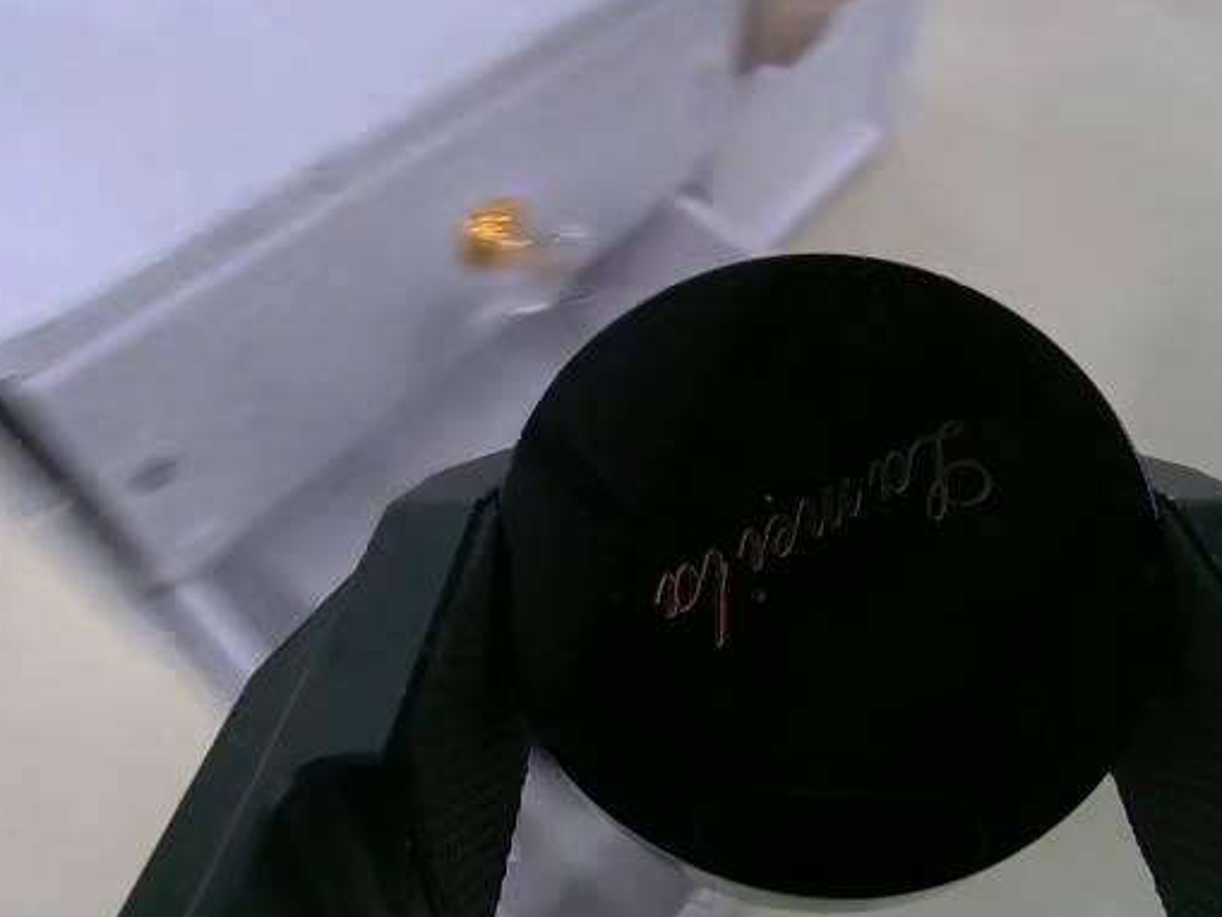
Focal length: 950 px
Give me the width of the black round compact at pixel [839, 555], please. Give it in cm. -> Around 5.0 centimeters, I'd say.
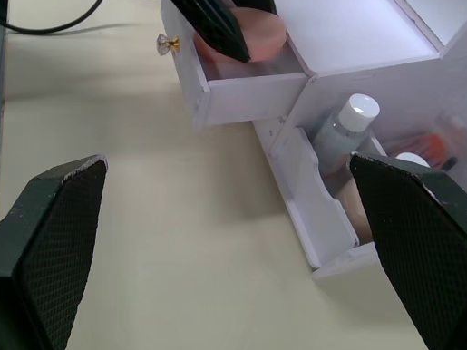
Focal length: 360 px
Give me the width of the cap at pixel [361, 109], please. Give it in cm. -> Around 2.8 centimeters, I'd say.
